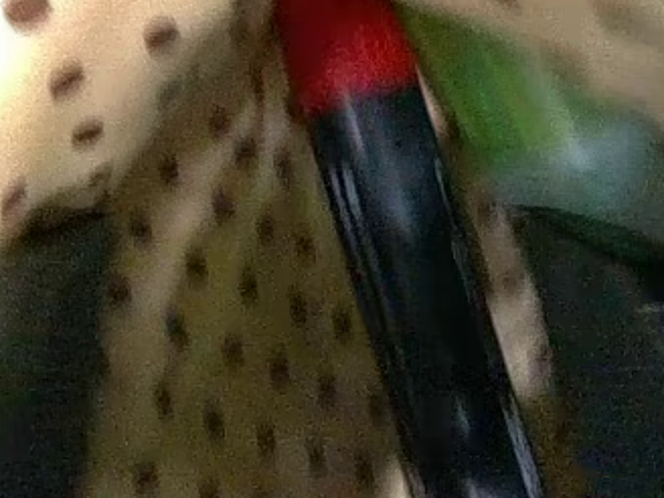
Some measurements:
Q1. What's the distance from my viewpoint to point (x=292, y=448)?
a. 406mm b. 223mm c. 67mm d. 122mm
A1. d

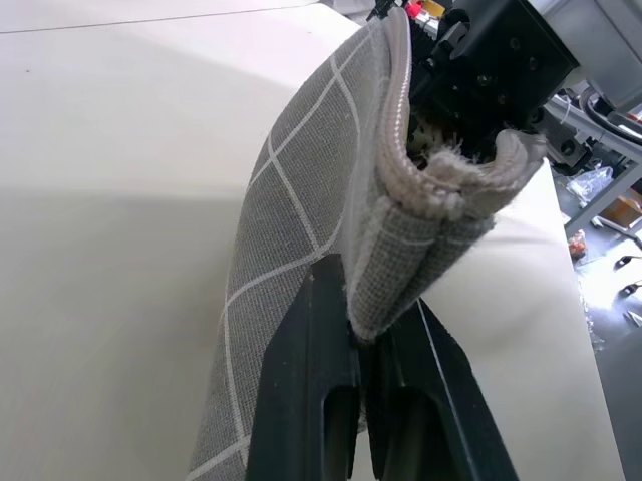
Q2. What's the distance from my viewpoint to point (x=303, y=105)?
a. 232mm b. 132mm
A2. b

